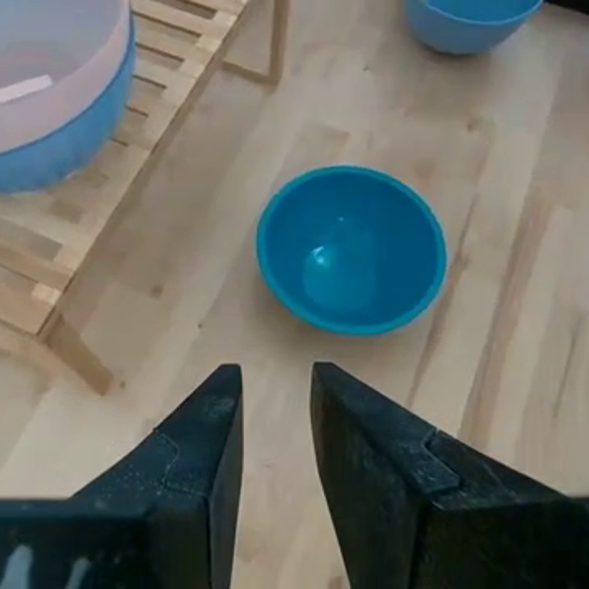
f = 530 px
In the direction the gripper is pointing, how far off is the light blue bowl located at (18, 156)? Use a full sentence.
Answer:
Along the tool axis, the light blue bowl located at (18, 156) sits beyond the tool tip by 7.1 inches.
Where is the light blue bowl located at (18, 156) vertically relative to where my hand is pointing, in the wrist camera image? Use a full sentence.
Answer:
Viewed through the wrist-mounted camera, the light blue bowl located at (18, 156) is displaced vertically from the gripper's boresight by 1.3 inches up.
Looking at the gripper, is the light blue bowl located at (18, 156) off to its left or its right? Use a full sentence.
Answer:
Measured against the claw, the light blue bowl located at (18, 156) lies left.
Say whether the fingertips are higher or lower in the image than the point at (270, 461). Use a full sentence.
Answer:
In the image, the fingertips appear higher than the point at (270, 461).
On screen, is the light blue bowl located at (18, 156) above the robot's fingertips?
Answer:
Yes.
